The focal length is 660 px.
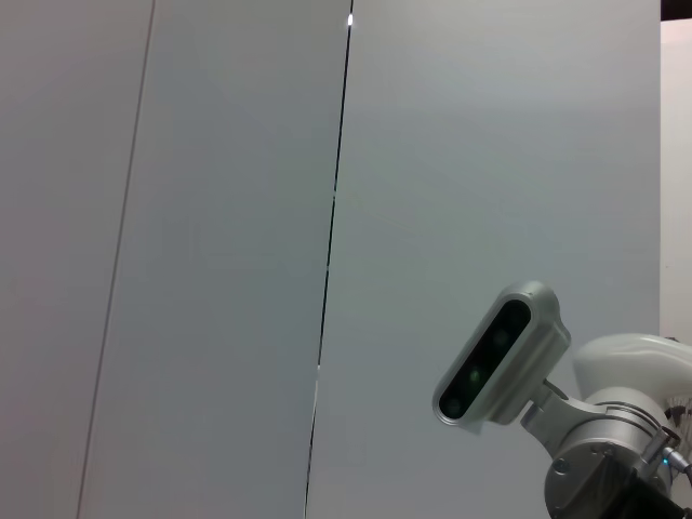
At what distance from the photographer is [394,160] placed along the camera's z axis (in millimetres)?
880

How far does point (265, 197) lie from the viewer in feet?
2.366

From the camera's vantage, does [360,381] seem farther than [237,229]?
Yes

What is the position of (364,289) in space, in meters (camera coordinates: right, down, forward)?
(0.034, 0.035, 0.854)

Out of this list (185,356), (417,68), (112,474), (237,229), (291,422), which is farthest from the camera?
(417,68)

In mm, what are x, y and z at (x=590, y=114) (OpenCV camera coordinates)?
(306, -180, 806)

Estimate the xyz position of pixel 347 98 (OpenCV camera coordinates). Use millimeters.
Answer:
(12, -229, 923)

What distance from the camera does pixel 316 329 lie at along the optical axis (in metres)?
0.846

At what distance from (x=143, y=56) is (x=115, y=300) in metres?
0.200

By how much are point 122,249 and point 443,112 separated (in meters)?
0.504

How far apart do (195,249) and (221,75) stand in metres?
0.177

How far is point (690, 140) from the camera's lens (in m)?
2.249

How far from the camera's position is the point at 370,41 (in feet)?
3.056

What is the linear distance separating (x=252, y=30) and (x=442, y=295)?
1.249ft

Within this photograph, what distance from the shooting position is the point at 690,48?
2.326 metres

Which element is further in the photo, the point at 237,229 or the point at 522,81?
the point at 522,81

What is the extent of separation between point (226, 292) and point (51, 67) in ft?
0.877

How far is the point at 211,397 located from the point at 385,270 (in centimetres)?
31.1

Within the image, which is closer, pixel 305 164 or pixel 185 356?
pixel 185 356

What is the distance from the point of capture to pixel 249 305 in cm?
69.0

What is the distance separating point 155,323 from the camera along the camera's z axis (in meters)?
0.552

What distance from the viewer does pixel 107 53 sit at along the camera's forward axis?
50.5 centimetres

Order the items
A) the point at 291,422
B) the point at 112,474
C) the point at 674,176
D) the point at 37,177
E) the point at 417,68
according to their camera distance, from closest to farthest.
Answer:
the point at 37,177 < the point at 112,474 < the point at 291,422 < the point at 417,68 < the point at 674,176
